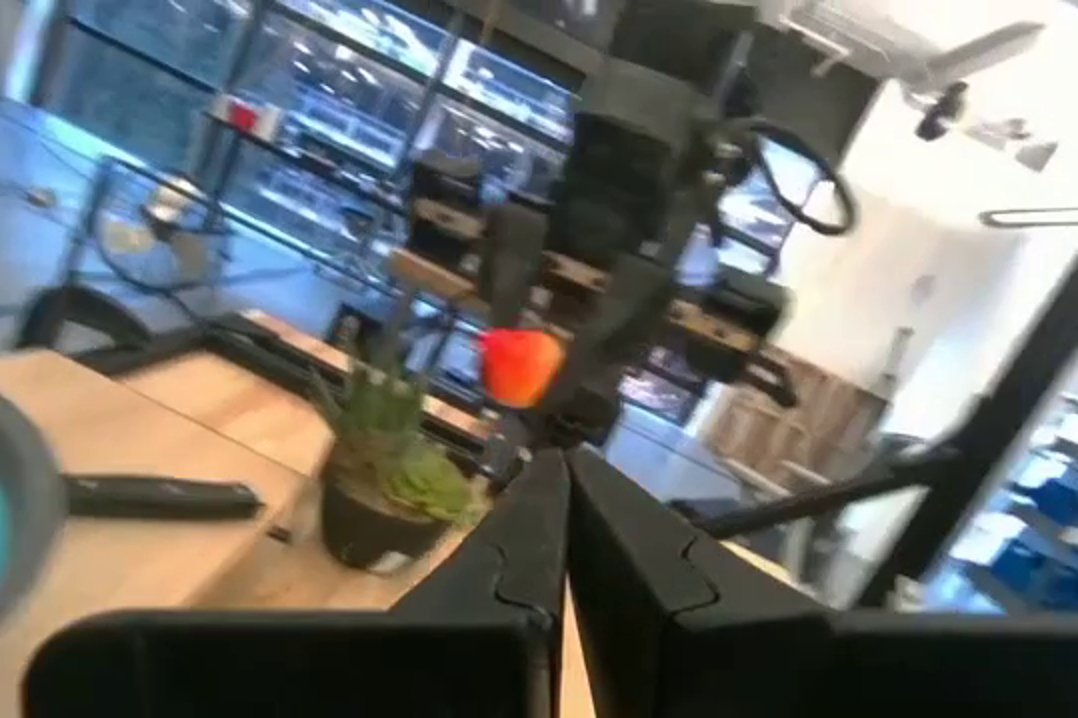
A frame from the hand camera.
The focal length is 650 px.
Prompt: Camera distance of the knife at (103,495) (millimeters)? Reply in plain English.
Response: About 301 mm.

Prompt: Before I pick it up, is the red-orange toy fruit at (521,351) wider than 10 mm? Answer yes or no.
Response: Yes

